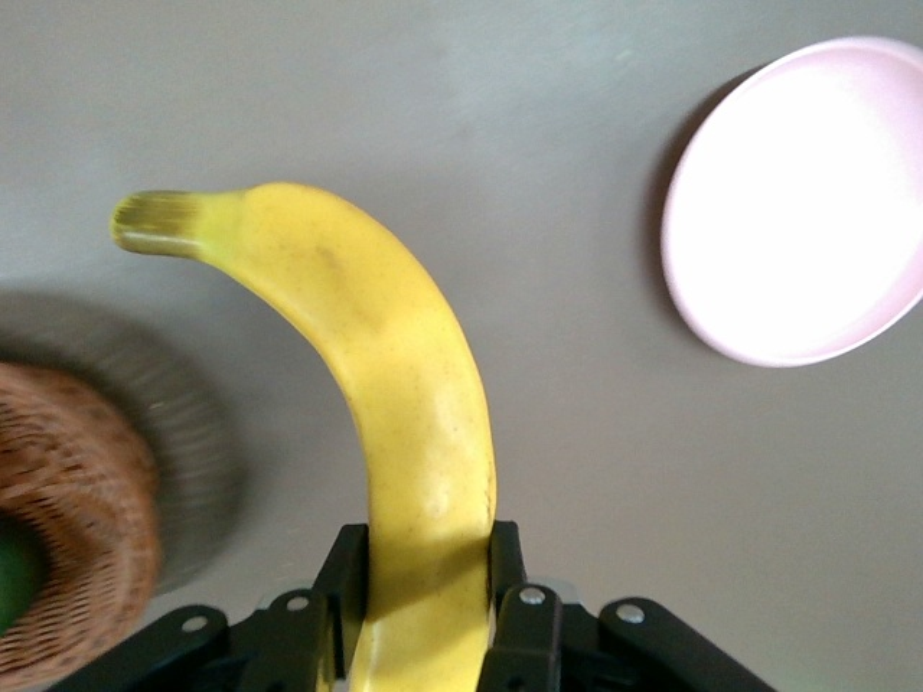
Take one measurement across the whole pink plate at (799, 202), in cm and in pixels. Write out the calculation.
Real size ≈ 19.5 cm
Edges: (791, 54), (791, 366)
Size in pixels = 366 - 54 = 312 px
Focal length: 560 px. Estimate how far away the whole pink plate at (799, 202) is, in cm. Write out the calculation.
Depth = focal length × real size / size in pixels = 560 × 19.5 / 312 = 35.0 cm
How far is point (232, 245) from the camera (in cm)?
14.1
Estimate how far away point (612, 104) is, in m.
0.335
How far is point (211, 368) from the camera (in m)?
0.369
